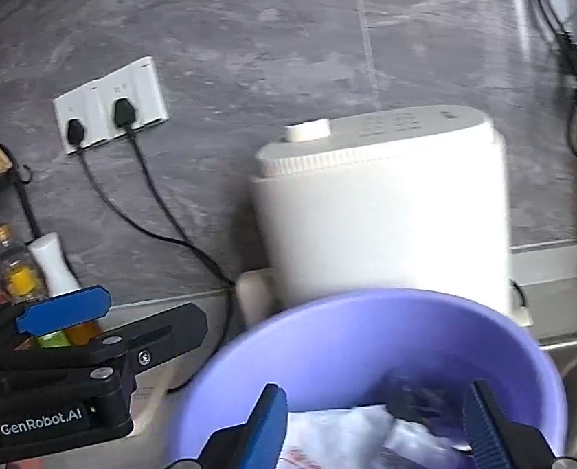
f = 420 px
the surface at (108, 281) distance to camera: 63.6 centimetres
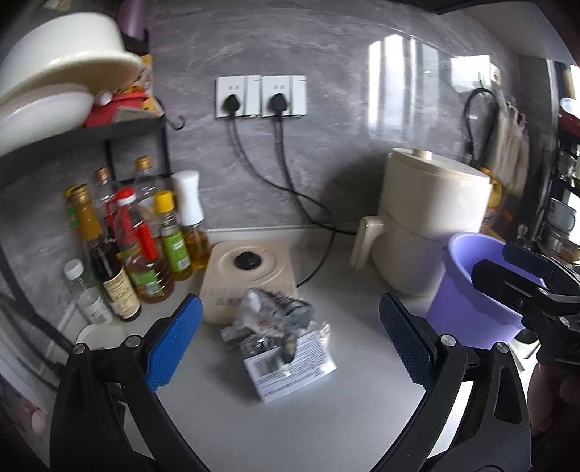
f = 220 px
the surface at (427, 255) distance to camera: 32.9 centimetres
